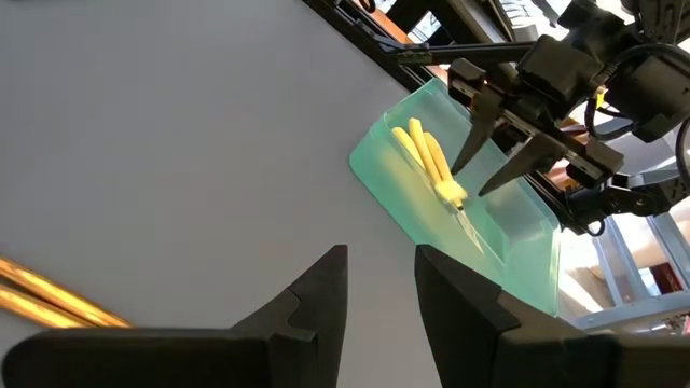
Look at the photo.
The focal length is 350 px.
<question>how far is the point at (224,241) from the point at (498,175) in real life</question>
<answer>My estimate is 10.1 inches.</answer>
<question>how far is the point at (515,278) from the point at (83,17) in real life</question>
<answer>My estimate is 18.9 inches.</answer>
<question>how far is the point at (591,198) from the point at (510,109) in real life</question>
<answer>My estimate is 17.0 inches.</answer>
